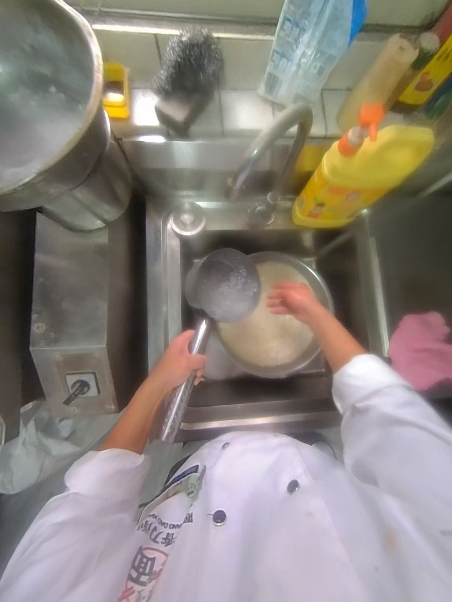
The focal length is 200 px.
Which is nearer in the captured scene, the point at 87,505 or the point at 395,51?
the point at 87,505

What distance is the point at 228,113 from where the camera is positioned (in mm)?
372

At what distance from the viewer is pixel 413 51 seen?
28.2 centimetres

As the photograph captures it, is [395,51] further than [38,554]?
Yes

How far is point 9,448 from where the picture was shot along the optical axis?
0.578m

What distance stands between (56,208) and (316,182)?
431mm

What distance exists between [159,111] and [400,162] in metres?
0.401

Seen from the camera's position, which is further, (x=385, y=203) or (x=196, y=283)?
(x=385, y=203)

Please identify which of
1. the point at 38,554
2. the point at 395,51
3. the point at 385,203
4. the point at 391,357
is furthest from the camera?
the point at 385,203

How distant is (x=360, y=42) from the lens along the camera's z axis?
0.352 metres

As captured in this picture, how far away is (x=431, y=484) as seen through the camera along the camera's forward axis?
0.192 meters

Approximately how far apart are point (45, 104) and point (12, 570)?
0.506 metres

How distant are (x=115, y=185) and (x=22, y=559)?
0.478m

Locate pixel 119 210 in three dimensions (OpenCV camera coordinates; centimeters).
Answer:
(-18.6, -15.8, 35.5)

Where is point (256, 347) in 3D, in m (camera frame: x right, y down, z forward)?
(0.089, 0.135, 0.590)

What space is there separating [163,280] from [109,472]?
1.100ft

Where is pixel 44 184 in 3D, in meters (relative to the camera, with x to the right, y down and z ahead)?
(-0.157, -0.101, 0.176)

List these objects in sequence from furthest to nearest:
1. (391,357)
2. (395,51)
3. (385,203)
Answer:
1. (385,203)
2. (391,357)
3. (395,51)

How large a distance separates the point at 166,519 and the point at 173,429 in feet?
0.345

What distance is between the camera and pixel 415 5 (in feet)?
1.127

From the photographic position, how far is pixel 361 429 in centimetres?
28.6

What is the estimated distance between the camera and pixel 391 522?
169mm

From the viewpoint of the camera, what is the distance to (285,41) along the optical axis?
32.4cm
